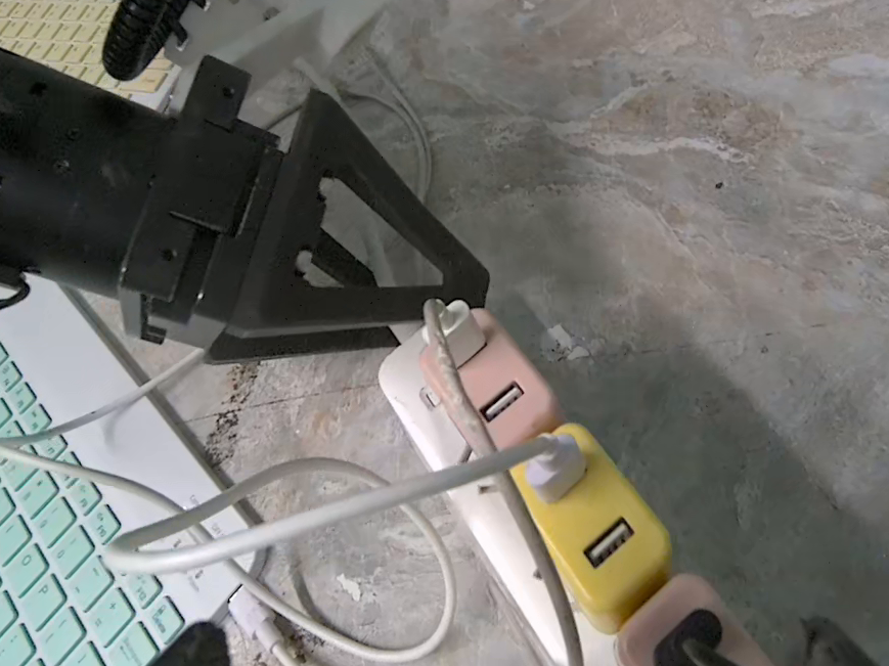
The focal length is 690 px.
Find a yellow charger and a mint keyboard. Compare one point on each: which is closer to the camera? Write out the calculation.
Yellow charger: pixel (599, 526), depth ~ 16.5 cm
Mint keyboard: pixel (6, 637), depth ~ 26.6 cm
Depths: 16.5 < 26.6
Closer to the camera: yellow charger
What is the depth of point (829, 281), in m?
0.257
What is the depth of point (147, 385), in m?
0.309
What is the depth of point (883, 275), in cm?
25.3
